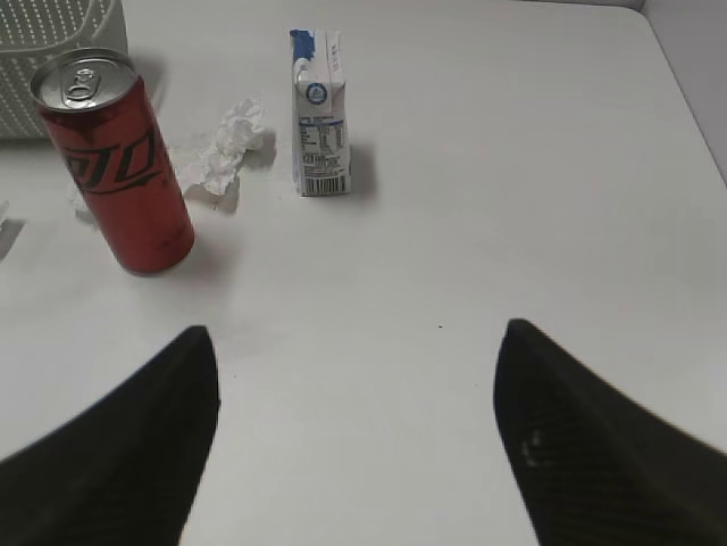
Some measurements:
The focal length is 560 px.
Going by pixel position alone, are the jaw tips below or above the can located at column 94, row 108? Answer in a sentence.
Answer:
In the image, the jaw tips are below the can located at column 94, row 108.
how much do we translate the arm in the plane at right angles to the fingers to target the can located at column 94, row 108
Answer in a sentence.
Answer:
5.0 in to the left and 0.9 in up should do it.
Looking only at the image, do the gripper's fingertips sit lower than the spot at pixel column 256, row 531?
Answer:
No.
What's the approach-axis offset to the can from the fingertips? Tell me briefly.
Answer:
Something like 7.3 in.
